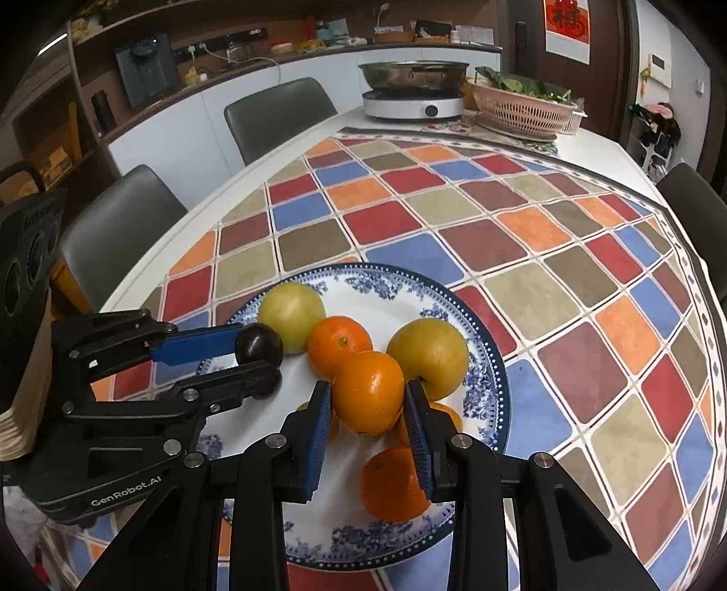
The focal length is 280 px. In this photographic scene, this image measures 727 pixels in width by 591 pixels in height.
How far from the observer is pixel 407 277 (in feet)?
0.704

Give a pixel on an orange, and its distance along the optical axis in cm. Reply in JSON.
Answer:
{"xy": [367, 398], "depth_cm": 10.8}

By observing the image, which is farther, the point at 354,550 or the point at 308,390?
the point at 308,390

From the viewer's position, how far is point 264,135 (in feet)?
2.044

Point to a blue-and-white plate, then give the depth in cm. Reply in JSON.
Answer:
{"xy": [492, 386], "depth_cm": 15.4}

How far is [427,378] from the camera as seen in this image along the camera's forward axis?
0.458ft

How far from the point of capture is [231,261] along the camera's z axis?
28.3 cm

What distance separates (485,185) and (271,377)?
0.337 m

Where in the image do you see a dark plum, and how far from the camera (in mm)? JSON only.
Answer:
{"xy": [259, 341], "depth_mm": 140}

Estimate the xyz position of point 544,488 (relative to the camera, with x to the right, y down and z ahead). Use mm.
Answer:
(47, 47, 53)

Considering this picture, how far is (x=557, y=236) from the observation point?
247 mm

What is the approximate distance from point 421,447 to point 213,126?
1.152 m

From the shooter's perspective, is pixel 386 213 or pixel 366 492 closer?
pixel 366 492

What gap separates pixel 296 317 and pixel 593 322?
0.778 feet

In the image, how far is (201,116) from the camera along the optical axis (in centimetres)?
68.5

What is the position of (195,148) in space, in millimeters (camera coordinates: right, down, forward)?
(-612, -586, 728)

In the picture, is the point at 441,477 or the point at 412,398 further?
the point at 412,398

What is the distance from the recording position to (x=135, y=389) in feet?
0.644

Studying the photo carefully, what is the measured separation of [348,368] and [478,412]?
3.44 inches

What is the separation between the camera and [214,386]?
110mm
